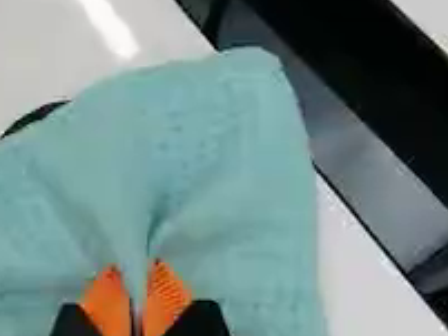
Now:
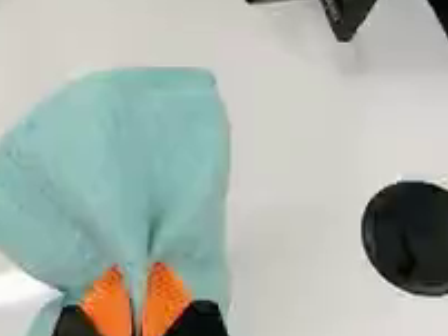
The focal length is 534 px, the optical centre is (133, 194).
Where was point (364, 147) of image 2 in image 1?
out of view
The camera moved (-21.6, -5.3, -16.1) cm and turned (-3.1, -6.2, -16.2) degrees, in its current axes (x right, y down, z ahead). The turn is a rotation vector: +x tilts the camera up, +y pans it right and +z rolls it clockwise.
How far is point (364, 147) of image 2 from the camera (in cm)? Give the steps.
Same point in image 1: out of view, so can't triangulate
Estimated depth ~ 43.1 cm
